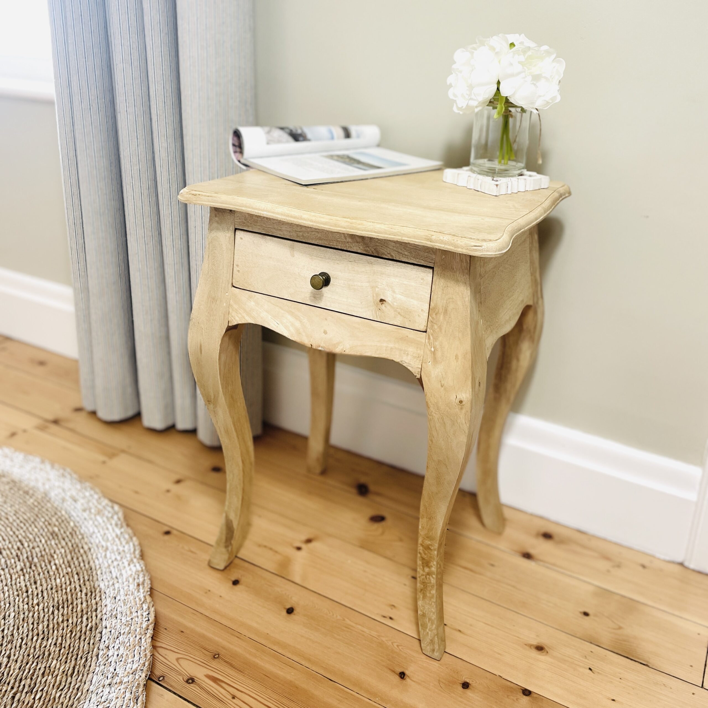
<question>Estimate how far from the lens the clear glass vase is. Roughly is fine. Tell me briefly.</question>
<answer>Roughly 120 cm.</answer>
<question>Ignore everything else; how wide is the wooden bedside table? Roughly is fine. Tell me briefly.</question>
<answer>Best guess: 46 cm.</answer>
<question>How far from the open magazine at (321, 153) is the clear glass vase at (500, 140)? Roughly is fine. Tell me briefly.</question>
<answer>Straight line: 23 cm.</answer>
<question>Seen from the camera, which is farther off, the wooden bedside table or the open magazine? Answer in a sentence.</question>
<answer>The open magazine is deeper.</answer>
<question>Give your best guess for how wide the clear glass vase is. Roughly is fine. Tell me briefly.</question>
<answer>Approximately 7 cm.</answer>
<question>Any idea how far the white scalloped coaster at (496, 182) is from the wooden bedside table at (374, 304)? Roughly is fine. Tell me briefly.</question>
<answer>Just about 22 cm.</answer>
